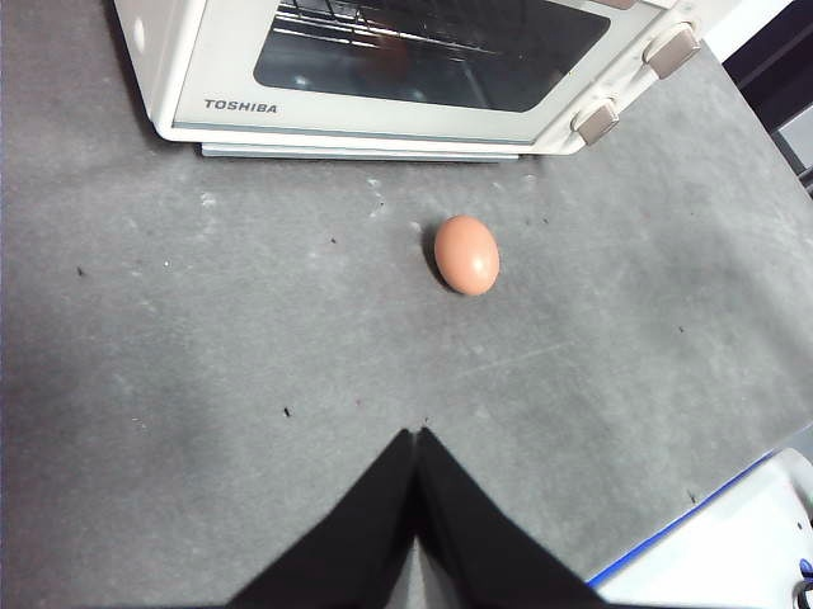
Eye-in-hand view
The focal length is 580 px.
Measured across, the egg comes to 4.6 centimeters.
